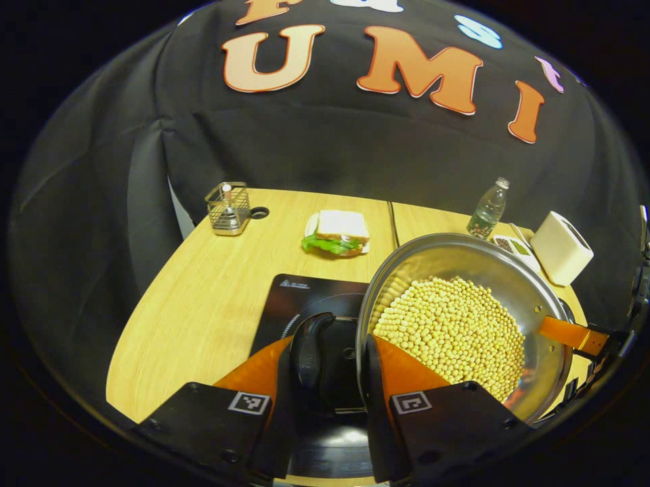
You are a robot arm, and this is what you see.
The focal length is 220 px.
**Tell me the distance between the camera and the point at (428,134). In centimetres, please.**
47.3cm

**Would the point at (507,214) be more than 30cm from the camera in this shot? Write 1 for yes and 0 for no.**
1

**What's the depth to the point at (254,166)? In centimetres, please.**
65.5cm

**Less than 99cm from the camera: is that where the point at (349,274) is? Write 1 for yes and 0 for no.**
1

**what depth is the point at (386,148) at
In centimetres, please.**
53.2cm

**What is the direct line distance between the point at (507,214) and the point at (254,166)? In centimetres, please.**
91.7cm

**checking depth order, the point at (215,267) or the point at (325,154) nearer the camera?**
the point at (215,267)

